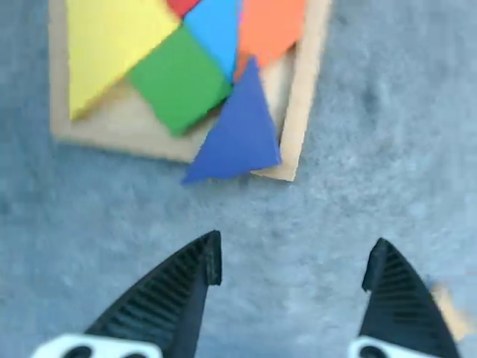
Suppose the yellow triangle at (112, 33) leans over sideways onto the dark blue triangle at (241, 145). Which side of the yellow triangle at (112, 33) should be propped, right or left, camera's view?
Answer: Right
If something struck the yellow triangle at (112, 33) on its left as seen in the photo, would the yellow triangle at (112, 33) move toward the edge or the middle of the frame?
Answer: The middle
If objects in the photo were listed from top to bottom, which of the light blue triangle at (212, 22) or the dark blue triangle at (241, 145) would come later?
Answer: The dark blue triangle
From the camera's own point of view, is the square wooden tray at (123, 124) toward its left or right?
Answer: Left
